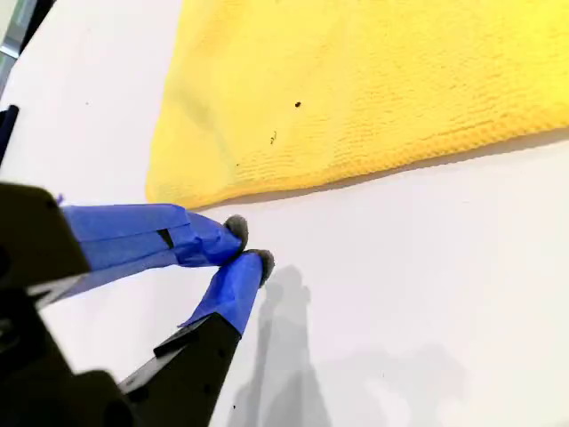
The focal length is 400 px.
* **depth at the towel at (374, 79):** 15.6 centimetres
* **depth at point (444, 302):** 12.0 centimetres
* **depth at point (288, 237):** 17.0 centimetres
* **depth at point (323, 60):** 18.1 centimetres
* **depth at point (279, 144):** 18.7 centimetres
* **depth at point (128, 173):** 30.7 centimetres
